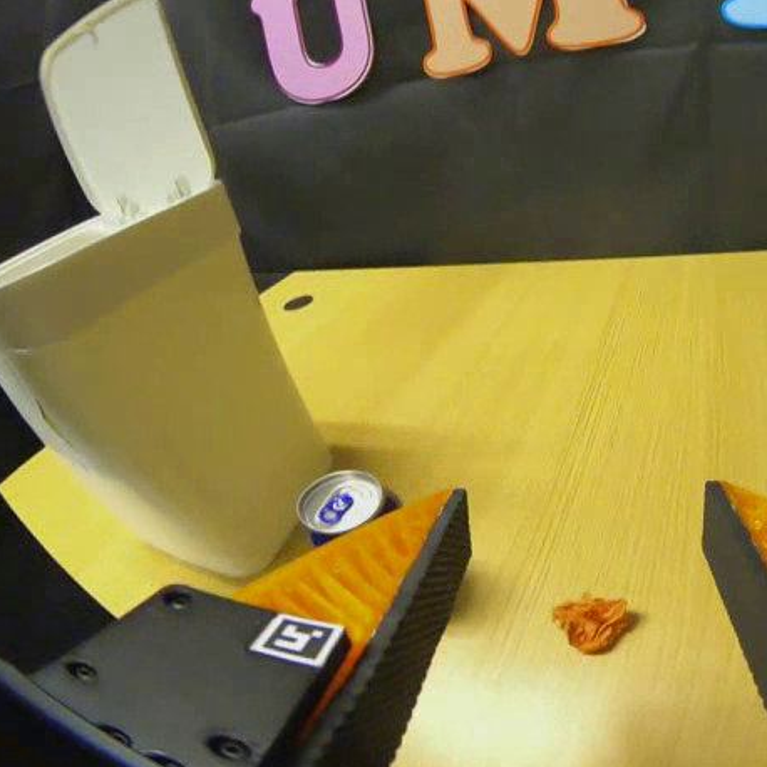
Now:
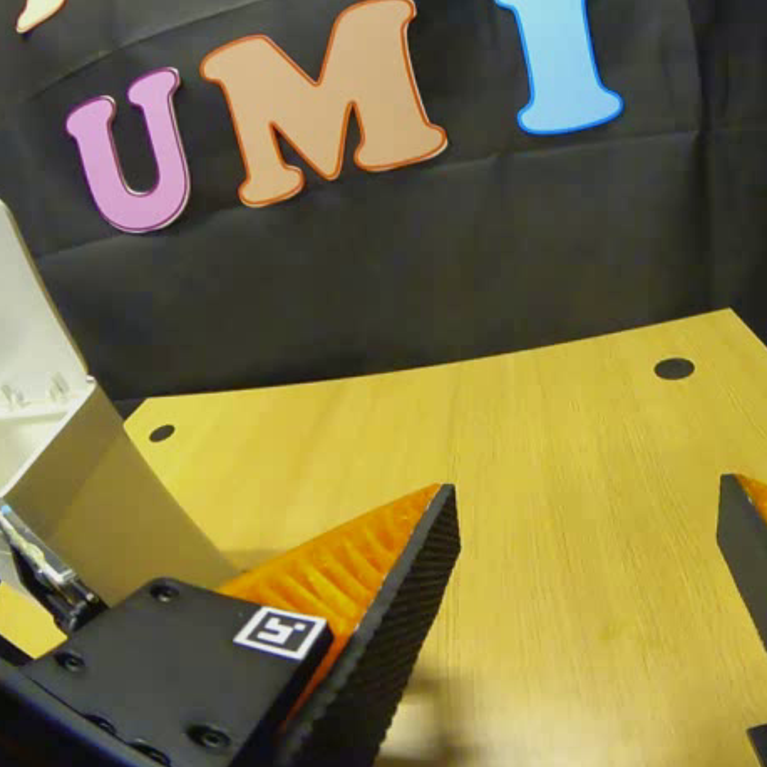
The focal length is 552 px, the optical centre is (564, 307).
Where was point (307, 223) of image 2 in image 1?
[491, 99]
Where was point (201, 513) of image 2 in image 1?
[309, 382]
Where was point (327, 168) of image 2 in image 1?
[517, 43]
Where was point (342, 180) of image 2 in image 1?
[532, 56]
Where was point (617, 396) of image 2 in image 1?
out of view
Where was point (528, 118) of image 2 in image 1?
[732, 9]
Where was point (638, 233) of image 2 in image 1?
out of view
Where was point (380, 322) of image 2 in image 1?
[557, 209]
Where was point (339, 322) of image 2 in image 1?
[512, 205]
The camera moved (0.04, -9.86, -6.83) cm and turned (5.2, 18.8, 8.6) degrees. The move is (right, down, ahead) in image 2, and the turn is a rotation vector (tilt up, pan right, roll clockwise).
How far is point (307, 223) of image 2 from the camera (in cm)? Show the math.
In image 1: (491, 99)
Lens distortion: too large to triangulate
Depth: about 78.8 cm
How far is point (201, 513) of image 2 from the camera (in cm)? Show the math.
In image 1: (309, 382)
Lens distortion: too large to triangulate
Depth: about 51.9 cm
